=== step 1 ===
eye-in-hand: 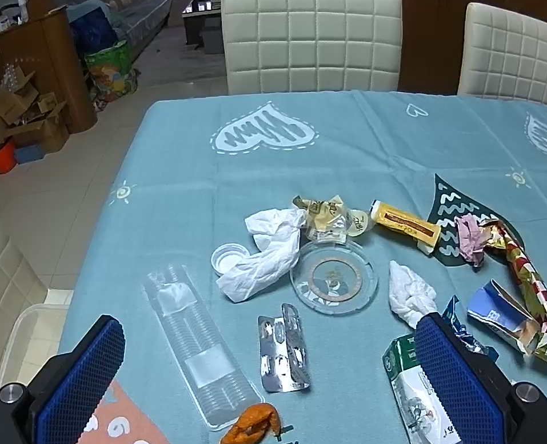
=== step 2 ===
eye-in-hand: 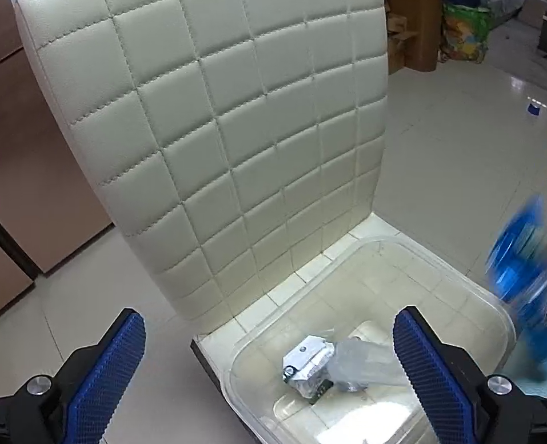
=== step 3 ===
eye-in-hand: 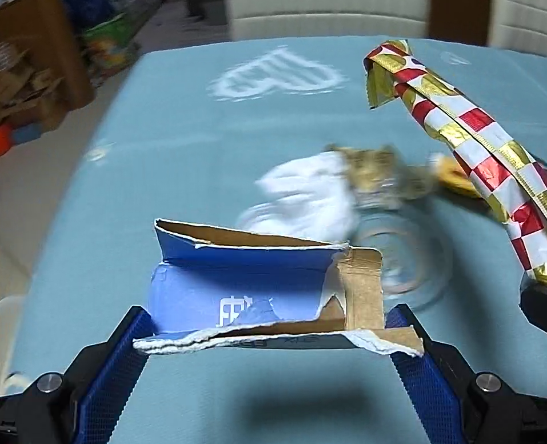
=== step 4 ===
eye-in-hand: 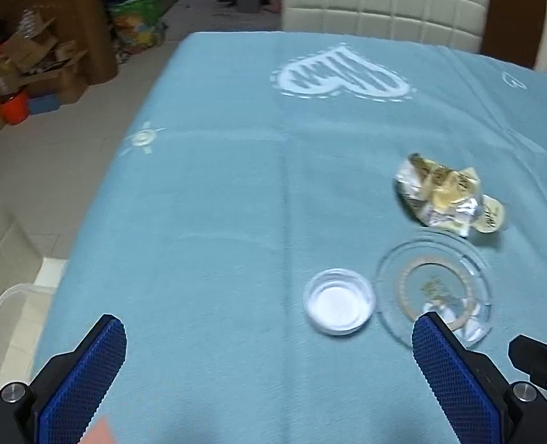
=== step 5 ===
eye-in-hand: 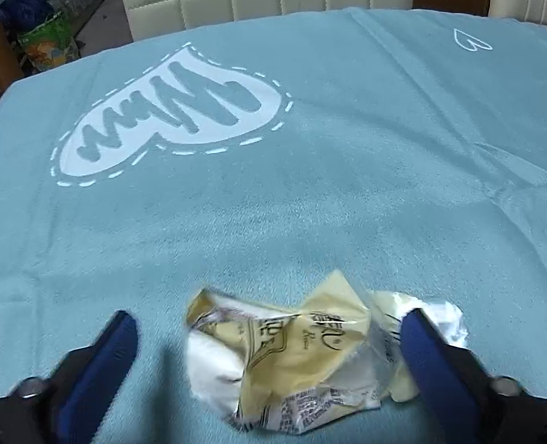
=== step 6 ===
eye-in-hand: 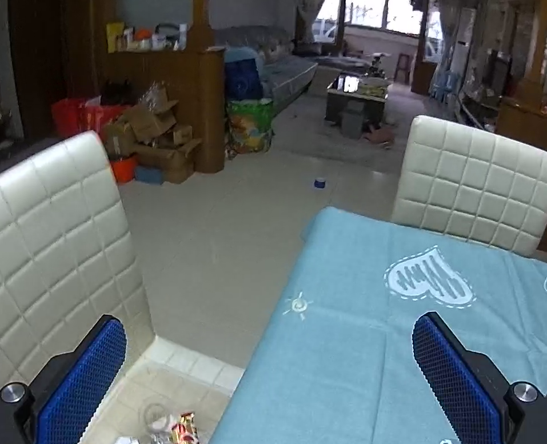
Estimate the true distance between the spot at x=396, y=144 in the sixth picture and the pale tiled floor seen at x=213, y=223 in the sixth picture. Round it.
around 212 cm
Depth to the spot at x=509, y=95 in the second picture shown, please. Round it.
around 173 cm
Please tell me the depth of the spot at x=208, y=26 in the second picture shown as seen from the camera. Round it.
around 27 cm
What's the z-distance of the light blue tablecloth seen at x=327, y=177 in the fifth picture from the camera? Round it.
around 18 cm
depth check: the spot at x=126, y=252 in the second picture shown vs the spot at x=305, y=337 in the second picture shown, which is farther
the spot at x=126, y=252 in the second picture shown
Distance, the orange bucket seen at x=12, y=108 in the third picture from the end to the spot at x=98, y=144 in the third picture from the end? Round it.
around 83 cm
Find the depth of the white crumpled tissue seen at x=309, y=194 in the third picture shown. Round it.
around 24 cm
